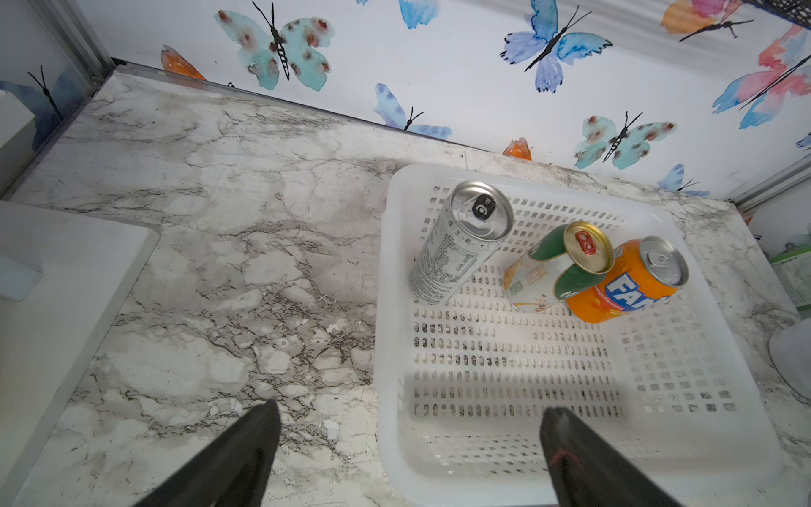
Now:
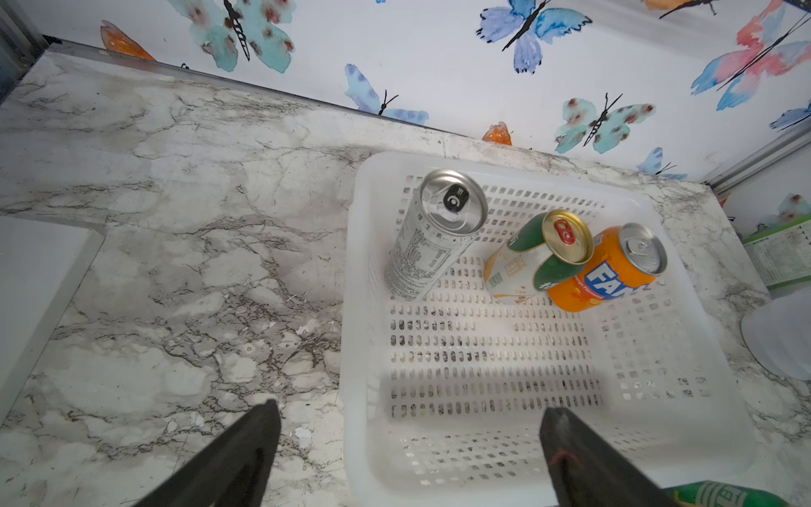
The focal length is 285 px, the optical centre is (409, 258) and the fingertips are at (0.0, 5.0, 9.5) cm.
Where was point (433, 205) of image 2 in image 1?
[462, 213]
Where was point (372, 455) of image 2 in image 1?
[403, 444]
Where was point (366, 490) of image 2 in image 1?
[399, 475]
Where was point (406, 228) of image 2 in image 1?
[436, 234]
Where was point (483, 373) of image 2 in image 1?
[502, 378]
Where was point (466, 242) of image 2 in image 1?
[492, 248]
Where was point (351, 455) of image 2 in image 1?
[385, 442]
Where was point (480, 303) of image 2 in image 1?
[500, 310]
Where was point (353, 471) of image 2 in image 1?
[386, 457]
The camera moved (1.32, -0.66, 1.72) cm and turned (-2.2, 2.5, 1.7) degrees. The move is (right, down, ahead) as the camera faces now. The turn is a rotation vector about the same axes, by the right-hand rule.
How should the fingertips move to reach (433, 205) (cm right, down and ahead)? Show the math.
Match in image 1: (462, 213)
Lens distortion: small
Without the rotation = (462, 213) rotated by (2.2, -2.5, -1.7) degrees = (448, 201)
Parallax in x = 448 - 433 = 15 px
Pixels from centre = 448 - 409 = 39 px
Depth = (focal length * move right - pixels from centre * move ahead) / parallax = (285 * 1.32 - 39 * 1.72) / 15 = (376.2 - 67.08) / 15 = 309.12 / 15 = 20.6 cm
Right of the camera ≈ 1.8 cm
Down from the camera ≈ -3.6 cm
From the fingertips = (right, down, depth) - fingertips = (1.8, -3.6, 20.6) - (0.0, 5.0, 9.5) = (1.8, -8.6, 11.1) cm
Between the fingers? no
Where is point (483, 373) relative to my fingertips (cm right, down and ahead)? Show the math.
Match in image 1: (502, 378)
Lens distortion: small
Without the rotation = (502, 378) rotated by (2.2, -2.5, -1.7) degrees = (490, 361)
Parallax in y = 361 - 373 = -12 px
Pixels from centre = 361 - 258 = 103 px
Depth = (focal length * move down - pixels from centre * move ahead) / parallax = (285 * (-0.66) - 103 * 1.72) / (-12) = (-188.1 - 177.16) / (-12) = -365.26 / (-12) = 30.4 cm
Right of the camera ≈ 7.9 cm
Down from the camera ≈ 11.5 cm
From the fingertips = (right, down, depth) - fingertips = (7.9, 11.5, 30.4) - (0.0, 5.0, 9.5) = (7.9, 6.5, 20.9) cm
Between the fingers? no
